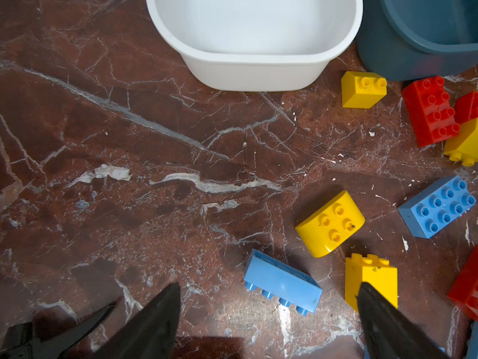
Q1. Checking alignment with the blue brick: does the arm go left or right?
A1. right

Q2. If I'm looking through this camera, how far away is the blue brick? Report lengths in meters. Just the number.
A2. 0.165

